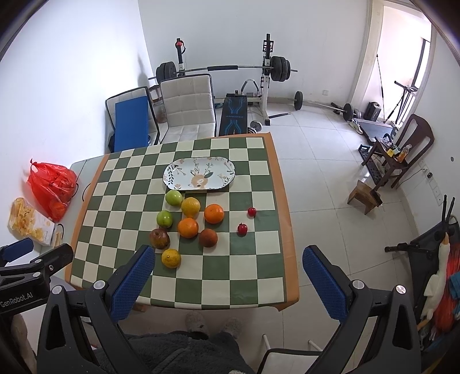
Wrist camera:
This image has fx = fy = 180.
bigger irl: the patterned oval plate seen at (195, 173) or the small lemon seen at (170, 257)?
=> The patterned oval plate.
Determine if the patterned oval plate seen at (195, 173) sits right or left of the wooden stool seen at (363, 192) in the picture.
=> Left.
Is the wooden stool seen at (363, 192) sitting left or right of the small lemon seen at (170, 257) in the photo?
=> Right.
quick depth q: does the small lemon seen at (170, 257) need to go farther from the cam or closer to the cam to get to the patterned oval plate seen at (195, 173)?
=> Farther.
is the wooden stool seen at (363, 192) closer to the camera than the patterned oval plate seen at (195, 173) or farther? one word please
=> Farther.
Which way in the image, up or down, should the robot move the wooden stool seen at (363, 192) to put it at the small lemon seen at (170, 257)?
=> Down.
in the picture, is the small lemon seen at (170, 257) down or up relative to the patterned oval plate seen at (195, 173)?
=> Down.
